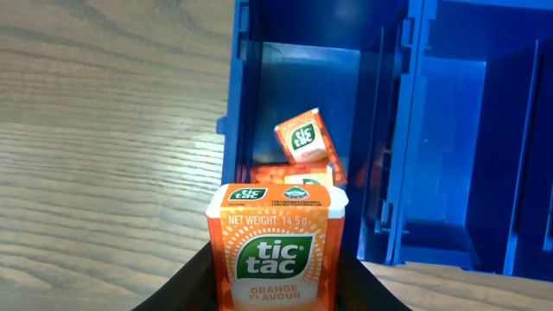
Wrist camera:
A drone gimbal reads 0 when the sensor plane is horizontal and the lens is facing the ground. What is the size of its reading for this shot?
About 3°

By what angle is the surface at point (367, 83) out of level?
About 89°

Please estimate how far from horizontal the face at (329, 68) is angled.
About 1°

